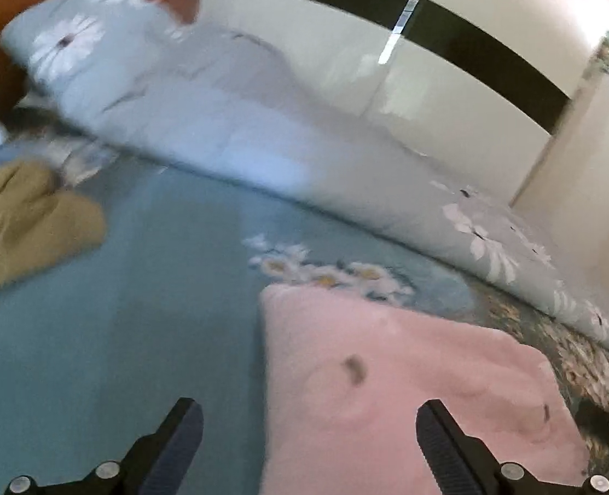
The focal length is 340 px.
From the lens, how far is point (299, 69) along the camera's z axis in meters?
1.57

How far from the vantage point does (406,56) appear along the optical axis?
1.49m

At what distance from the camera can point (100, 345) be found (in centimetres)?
21.9

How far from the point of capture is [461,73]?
149.2cm

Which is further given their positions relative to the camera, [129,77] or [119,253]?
[129,77]

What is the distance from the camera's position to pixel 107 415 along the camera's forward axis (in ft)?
0.58

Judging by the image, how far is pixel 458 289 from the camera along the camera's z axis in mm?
518

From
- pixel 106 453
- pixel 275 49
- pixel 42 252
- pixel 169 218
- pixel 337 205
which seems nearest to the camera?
pixel 106 453

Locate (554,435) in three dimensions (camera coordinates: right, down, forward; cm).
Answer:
(21.6, 14.7, 19.2)

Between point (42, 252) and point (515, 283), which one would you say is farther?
point (515, 283)

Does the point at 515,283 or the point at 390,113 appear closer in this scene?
the point at 515,283

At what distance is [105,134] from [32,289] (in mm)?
377

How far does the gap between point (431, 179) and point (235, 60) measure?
0.70m

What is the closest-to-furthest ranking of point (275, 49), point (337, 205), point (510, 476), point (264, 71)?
point (510, 476) < point (337, 205) < point (264, 71) < point (275, 49)

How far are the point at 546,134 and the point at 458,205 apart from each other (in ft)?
4.77

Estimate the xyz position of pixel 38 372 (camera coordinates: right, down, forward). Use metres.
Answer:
(-0.196, 0.080, 0.174)

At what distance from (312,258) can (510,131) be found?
1798 mm

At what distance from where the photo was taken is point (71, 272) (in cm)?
26.3

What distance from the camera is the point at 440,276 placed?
0.53 m

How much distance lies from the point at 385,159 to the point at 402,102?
3.304 ft

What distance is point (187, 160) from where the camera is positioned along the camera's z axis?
51.9cm

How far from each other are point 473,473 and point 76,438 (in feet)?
0.73

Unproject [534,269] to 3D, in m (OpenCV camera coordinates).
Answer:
(0.534, 0.028, 0.649)
